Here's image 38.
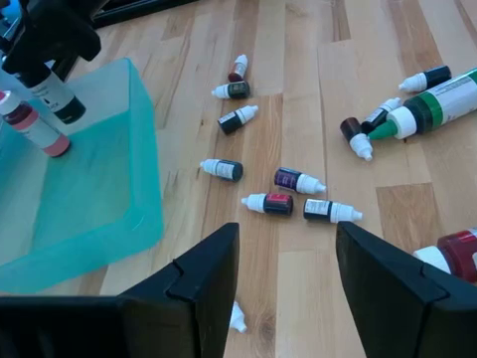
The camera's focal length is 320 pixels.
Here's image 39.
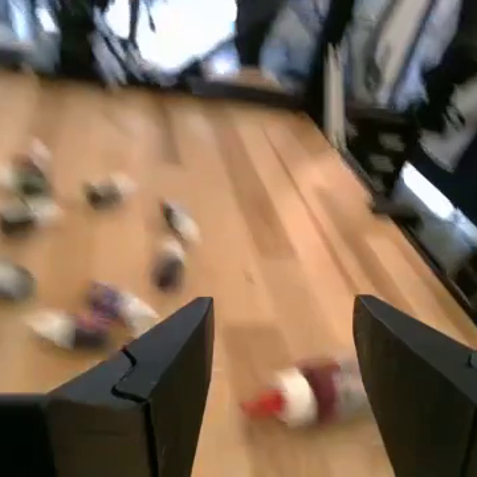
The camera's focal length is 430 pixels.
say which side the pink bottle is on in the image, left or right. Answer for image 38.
left

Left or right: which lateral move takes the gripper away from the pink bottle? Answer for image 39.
left

